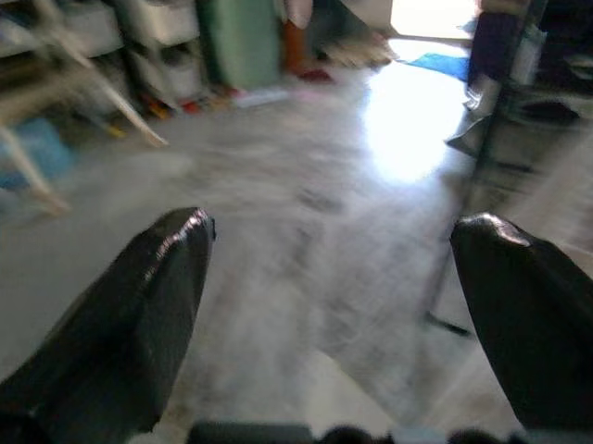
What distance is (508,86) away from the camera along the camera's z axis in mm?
700

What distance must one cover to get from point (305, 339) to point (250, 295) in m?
0.193

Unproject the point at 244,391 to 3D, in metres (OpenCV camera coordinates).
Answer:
(-0.109, 0.380, 0.828)

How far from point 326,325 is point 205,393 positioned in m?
0.316

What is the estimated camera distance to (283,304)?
97.9 centimetres

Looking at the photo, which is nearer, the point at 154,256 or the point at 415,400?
the point at 154,256

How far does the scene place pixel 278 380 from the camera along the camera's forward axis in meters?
0.841

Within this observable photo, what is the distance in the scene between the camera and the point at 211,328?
3.075 feet

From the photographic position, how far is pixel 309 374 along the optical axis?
848 millimetres

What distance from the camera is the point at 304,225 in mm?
1199

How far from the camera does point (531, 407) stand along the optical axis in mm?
72

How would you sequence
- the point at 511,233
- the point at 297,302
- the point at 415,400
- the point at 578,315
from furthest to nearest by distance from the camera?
the point at 297,302
the point at 415,400
the point at 511,233
the point at 578,315

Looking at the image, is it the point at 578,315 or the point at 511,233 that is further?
the point at 511,233

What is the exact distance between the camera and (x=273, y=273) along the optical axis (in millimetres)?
1056

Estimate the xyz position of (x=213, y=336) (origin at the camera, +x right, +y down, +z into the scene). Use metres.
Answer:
(-0.196, 0.288, 0.923)

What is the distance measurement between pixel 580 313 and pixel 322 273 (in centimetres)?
99.6

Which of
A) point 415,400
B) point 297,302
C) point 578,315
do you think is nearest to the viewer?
point 578,315

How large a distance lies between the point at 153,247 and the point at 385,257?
105.2 cm

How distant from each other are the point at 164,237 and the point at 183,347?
2.4 centimetres

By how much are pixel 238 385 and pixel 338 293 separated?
1.094ft

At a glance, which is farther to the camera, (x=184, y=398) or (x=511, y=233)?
(x=184, y=398)

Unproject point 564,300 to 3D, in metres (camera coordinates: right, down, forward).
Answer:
(0.046, 0.014, 0.064)

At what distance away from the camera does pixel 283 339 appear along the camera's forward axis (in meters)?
0.910
